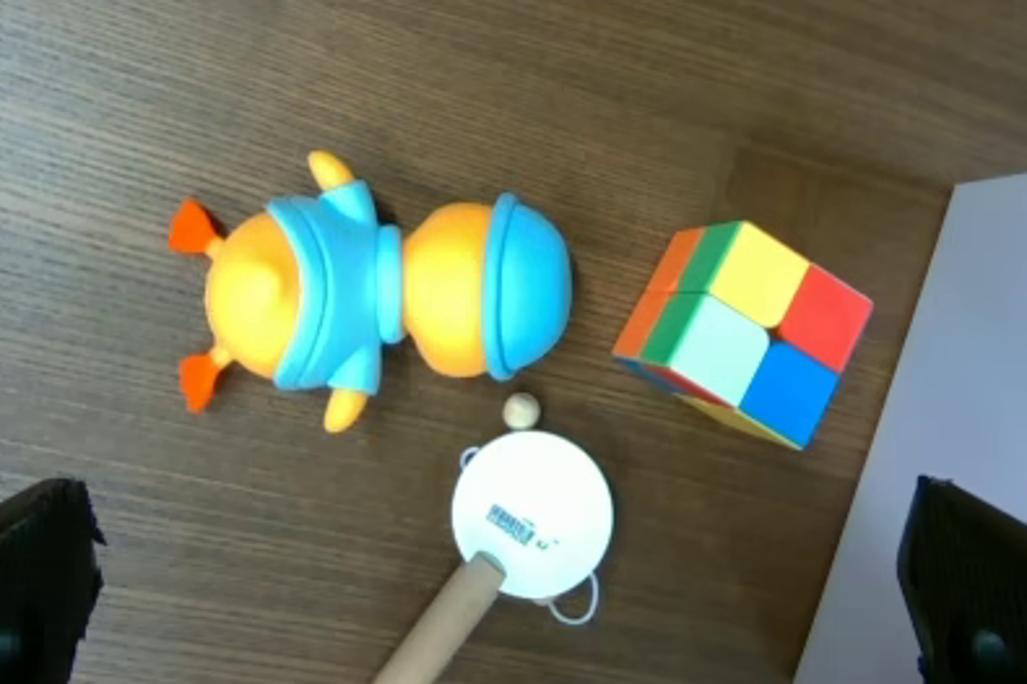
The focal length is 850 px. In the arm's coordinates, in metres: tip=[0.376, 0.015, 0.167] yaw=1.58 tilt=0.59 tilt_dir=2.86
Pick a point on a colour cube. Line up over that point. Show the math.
Colour cube: pixel (744, 331)
Spot straight below the gripper: (393, 383)
Error right in the picture ~ 0.096 m
Error up in the picture ~ 0.018 m
Picture right, in the arm's axes = (cos(yaw), sin(yaw)) = (cos(1.58), sin(1.58)) = (-0.009, 1.000)
Picture up, in the arm's axes = (-sin(yaw), cos(yaw)) = (-1.000, -0.009)
Move = error right * picture right + error up * picture up = 0.096 * (-0.009, 1.000) + 0.018 * (-1.000, -0.009) = (-0.019, 0.096) m
Goal = tip + move = (0.376, 0.015) + (-0.019, 0.096) = (0.357, 0.111) m
Distance to move = sqrt((-0.019)**2 + 0.096**2) = 0.098 m
Lined up before the move (within 0.02 m)? 0.098 >= 0.02, so no
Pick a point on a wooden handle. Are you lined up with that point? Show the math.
Wooden handle: pixel (440, 628)
Spot straight below the gripper: (393, 383)
Error right in the picture ~ 0.015 m
Error up in the picture ~ -0.072 m
Picture right, in the arm's axes = (cos(yaw), sin(yaw)) = (cos(1.58), sin(1.58)) = (-0.009, 1.000)
Picture up, in the arm's axes = (-sin(yaw), cos(yaw)) = (-1.000, -0.009)
Move = error right * picture right + error up * picture up = 0.015 * (-0.009, 1.000) + (-0.072) * (-1.000, -0.009) = (0.072, 0.016) m
Goal = tip + move = (0.376, 0.015) + (0.072, 0.016) = (0.448, 0.031) m
Distance to move = sqrt(0.072**2 + 0.016**2) = 0.074 m
Lined up (within 0.02 m)? 0.074 >= 0.02, so no
